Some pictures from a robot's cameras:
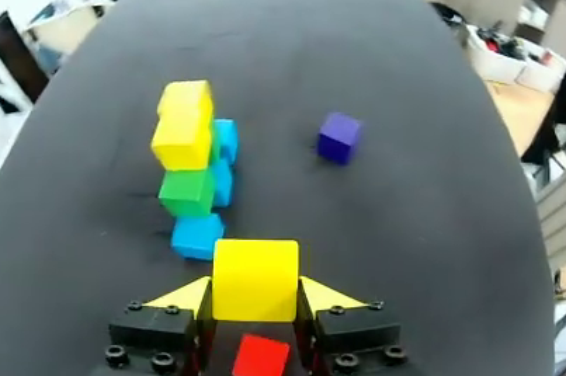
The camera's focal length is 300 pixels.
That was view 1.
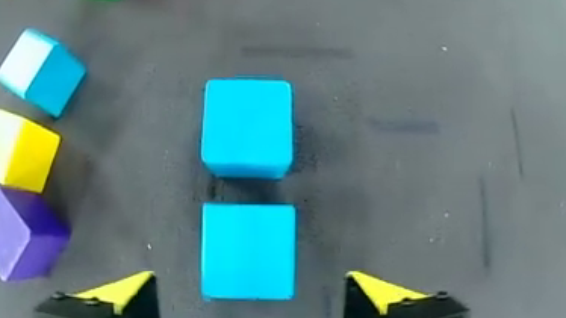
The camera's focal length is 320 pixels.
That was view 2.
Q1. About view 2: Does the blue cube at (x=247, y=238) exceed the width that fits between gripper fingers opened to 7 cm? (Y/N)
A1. N

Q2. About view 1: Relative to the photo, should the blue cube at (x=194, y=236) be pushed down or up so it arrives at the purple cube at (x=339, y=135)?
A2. up

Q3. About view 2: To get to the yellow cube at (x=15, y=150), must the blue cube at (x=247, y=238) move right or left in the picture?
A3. left

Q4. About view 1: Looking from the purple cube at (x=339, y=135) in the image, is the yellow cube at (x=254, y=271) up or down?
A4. down

